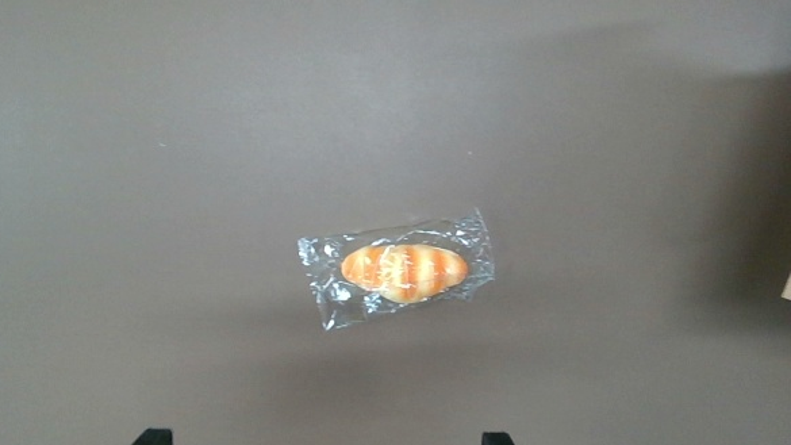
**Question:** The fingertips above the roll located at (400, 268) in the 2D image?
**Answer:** No.

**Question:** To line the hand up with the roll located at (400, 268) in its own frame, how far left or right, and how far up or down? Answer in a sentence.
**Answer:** To center the roll located at (400, 268) on the tool axis, the gripper moves 0.056 m to the right and 0.039 m down.

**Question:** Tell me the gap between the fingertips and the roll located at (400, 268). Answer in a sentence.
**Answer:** The Euclidean distance from the gripper fingertips to the roll located at (400, 268) is 0.406 m.

